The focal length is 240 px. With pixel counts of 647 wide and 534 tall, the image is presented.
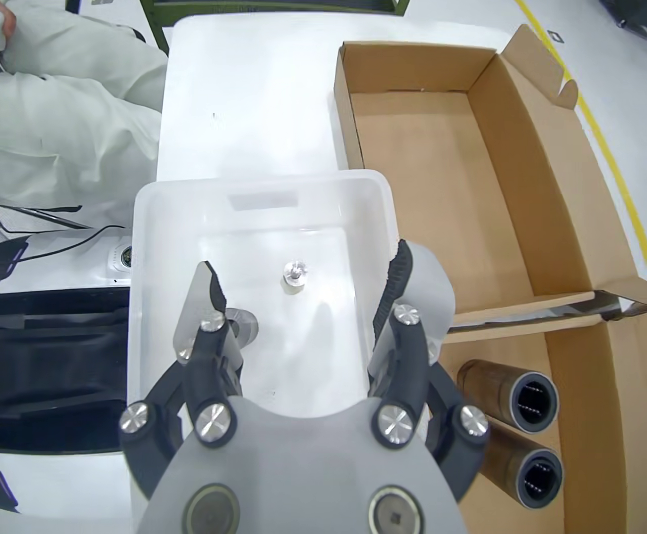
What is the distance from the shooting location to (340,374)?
0.817ft

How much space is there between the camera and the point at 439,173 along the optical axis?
1.026 ft

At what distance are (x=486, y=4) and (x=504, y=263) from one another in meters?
2.227

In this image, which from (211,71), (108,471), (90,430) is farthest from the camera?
(90,430)

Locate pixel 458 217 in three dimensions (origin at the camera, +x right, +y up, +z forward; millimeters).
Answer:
(179, 49, 298)

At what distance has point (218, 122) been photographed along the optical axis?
313mm

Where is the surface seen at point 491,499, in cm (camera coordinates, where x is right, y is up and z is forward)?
(18.4, -25.4, 22.4)

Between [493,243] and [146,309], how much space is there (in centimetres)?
36.7

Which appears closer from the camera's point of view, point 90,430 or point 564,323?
point 564,323

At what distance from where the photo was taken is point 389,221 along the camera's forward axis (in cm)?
18.7

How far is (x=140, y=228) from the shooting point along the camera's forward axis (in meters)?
0.178

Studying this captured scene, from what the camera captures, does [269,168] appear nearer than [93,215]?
Yes

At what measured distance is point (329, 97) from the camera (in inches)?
13.23

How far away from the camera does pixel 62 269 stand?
46.0cm

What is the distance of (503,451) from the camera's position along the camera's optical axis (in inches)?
7.67

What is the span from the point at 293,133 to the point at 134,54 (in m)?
0.357

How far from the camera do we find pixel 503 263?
0.941 ft

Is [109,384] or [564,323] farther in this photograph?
[109,384]

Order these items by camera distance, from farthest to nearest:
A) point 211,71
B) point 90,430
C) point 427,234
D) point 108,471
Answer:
point 90,430
point 108,471
point 211,71
point 427,234

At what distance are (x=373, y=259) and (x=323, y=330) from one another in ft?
0.309

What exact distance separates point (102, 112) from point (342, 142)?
354 mm

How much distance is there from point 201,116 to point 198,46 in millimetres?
132

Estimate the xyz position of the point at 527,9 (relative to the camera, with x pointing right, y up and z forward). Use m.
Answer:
(1.541, 1.785, 1.504)
